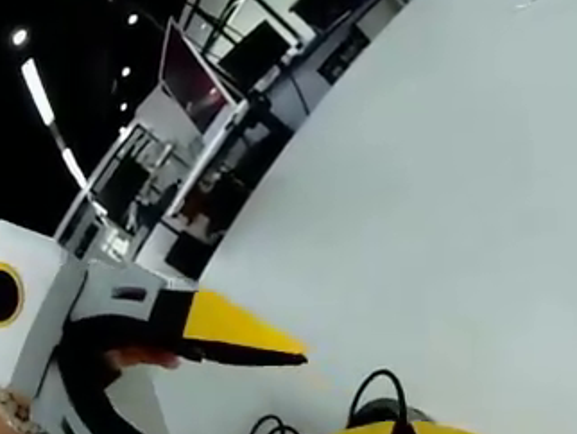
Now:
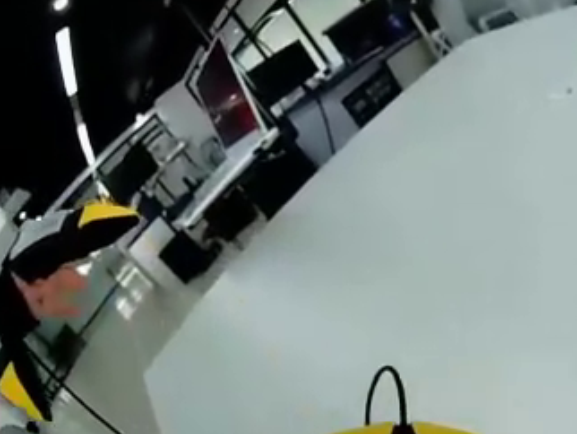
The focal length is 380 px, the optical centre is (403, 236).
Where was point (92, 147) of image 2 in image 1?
[81, 170]
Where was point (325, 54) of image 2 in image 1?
[294, 29]
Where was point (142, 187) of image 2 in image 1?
[137, 197]
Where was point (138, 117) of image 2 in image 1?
[122, 131]
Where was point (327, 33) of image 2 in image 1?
[293, 9]
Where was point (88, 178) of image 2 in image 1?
[84, 201]
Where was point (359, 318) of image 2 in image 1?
[342, 265]
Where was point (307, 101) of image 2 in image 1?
[283, 78]
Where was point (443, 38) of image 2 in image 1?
out of view
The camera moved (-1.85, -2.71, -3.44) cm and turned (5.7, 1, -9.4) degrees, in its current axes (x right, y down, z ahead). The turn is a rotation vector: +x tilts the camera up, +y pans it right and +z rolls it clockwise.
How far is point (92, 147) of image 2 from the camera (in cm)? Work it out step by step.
Same point in image 1: (81, 170)
Lens distortion: too large to triangulate
Depth by eye ≈ 400.0 cm
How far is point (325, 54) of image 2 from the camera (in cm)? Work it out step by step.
Same point in image 1: (294, 29)
Lens distortion: too large to triangulate
Depth by eye ≈ 376.9 cm
